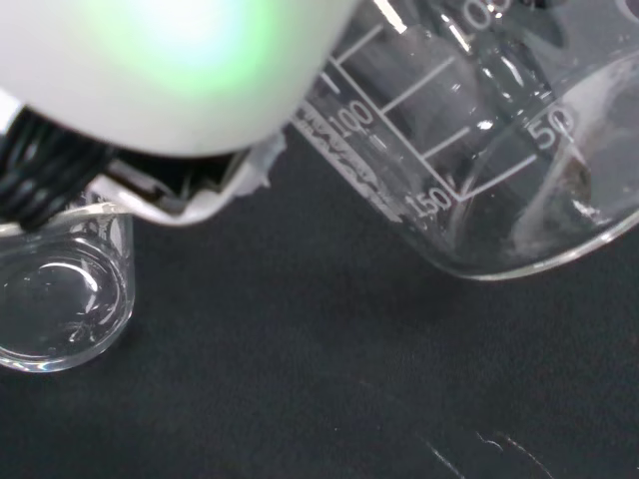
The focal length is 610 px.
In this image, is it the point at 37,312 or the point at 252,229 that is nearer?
the point at 37,312

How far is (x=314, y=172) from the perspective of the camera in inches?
12.20

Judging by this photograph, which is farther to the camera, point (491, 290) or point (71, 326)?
point (491, 290)

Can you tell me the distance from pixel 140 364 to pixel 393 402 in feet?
0.333

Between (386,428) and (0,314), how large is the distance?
155mm

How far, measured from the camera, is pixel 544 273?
30.4 cm

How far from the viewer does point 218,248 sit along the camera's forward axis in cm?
27.2

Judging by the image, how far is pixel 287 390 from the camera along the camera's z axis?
0.794ft

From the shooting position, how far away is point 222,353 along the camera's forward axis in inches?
9.66

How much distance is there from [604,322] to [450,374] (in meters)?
0.088

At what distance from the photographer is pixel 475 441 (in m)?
0.247

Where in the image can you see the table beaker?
(59, 298)

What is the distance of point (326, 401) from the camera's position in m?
0.243

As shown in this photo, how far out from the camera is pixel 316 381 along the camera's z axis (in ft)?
0.809

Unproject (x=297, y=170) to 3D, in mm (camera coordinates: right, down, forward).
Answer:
(-13, -36, 308)

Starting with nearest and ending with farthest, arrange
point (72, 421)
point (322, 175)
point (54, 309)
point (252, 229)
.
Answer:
point (72, 421) → point (54, 309) → point (252, 229) → point (322, 175)

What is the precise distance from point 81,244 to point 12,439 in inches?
3.08

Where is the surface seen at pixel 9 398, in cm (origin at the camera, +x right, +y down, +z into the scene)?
(-11.1, 5.7, 21.9)
